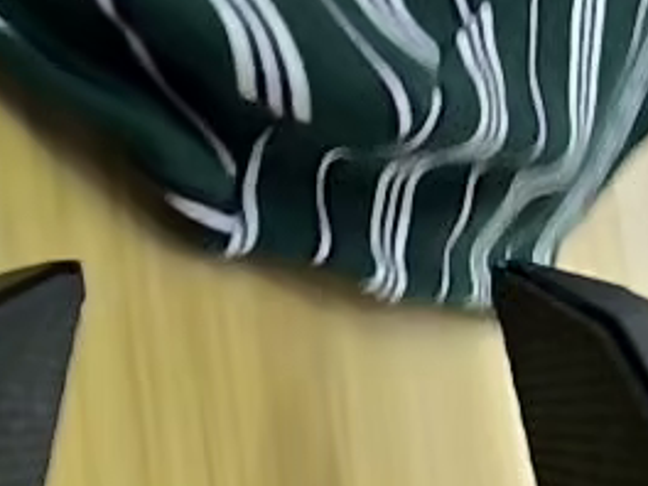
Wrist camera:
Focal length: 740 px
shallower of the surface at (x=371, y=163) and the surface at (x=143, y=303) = surface at (x=143, y=303)
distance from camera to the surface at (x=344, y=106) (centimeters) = 14
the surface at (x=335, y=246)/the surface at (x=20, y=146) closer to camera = surface at (x=20, y=146)
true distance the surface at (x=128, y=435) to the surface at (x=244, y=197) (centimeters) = 5
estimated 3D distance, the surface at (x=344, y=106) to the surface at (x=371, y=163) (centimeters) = 2
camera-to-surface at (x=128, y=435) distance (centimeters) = 13
